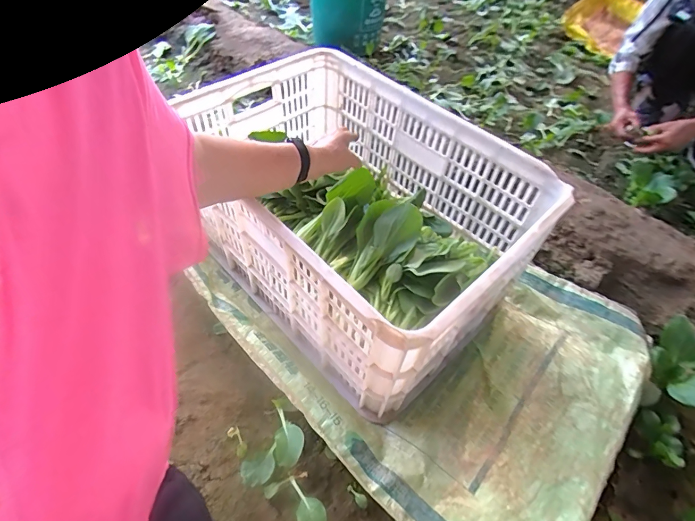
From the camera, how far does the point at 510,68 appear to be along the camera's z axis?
1.61m

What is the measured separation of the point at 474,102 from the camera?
1399 mm

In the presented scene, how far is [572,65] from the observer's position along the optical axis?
1.58m

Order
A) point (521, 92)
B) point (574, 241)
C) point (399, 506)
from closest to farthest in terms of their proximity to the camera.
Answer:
point (399, 506)
point (574, 241)
point (521, 92)

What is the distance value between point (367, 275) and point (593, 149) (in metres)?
0.98

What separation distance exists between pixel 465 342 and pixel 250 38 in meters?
1.27

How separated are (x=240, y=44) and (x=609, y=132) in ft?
4.07

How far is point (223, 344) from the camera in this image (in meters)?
0.75

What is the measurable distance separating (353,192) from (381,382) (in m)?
0.35

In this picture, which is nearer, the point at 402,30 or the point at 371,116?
the point at 371,116

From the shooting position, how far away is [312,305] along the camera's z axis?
23.70 inches

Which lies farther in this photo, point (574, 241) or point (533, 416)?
point (574, 241)

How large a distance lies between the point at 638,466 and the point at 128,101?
33.90 inches

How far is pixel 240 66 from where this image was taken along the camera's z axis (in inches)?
52.34

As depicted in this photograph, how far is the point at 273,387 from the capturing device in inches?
28.04

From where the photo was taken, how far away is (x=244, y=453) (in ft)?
2.07

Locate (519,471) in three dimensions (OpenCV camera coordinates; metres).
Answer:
(0.256, 0.313, 0.594)

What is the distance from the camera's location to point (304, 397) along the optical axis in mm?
654

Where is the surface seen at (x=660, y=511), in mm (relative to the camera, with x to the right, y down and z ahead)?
(491, 394, 627)

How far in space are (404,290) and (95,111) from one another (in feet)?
1.68

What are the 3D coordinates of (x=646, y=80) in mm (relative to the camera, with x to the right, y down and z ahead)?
(1005, -605, 1346)

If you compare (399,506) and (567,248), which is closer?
(399,506)

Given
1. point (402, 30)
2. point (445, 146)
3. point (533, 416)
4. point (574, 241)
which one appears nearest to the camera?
point (533, 416)
